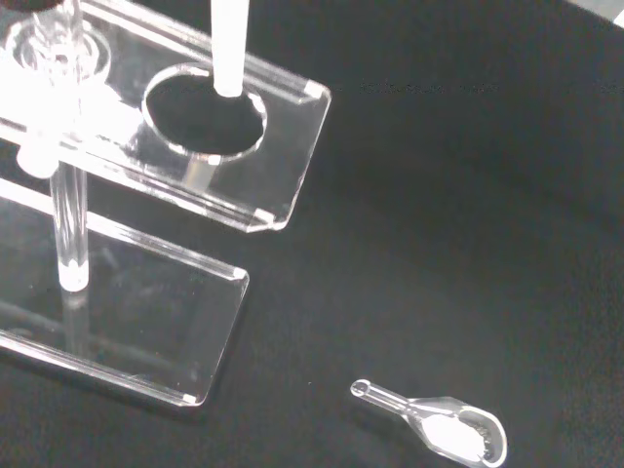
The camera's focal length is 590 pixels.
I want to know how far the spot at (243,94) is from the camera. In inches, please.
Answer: 9.4
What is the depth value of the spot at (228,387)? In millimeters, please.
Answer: 364
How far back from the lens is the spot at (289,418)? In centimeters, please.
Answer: 36.6
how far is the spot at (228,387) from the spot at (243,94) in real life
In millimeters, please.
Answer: 198
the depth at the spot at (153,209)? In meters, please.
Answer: 0.413
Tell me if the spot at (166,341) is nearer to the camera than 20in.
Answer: yep
